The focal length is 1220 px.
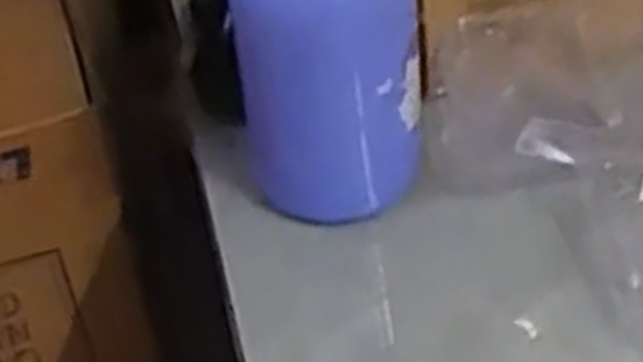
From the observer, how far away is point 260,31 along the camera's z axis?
48.7 centimetres

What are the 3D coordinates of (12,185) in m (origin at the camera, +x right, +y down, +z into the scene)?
(-0.161, 0.002, 0.656)

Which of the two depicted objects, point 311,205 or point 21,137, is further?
point 21,137

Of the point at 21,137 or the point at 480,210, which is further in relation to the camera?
the point at 21,137

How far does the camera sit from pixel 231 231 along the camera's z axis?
0.541 meters

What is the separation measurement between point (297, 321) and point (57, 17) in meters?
0.226

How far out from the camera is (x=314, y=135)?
1.672 ft

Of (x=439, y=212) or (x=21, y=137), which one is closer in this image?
(x=439, y=212)

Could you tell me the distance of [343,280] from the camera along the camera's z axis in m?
0.509

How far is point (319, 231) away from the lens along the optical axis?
533 millimetres

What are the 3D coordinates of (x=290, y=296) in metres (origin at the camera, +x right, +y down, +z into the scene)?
(-0.012, 0.047, 0.504)

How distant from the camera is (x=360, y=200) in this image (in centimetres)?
52.9

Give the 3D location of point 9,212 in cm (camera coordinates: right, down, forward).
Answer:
(-16.6, 1.7, 66.9)

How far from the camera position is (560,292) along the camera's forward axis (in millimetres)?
493

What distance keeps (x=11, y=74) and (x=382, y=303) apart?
24.3 cm

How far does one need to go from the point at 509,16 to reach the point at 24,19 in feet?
0.791

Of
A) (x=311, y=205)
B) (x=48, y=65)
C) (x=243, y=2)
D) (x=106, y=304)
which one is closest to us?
(x=243, y=2)

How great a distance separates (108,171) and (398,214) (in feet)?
0.669

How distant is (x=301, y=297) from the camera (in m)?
0.503

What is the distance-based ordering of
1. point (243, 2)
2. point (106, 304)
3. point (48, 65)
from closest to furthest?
point (243, 2) → point (48, 65) → point (106, 304)

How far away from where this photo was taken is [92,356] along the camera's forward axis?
0.872 meters

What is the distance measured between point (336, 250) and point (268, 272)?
0.102 ft

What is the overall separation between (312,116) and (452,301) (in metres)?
0.095
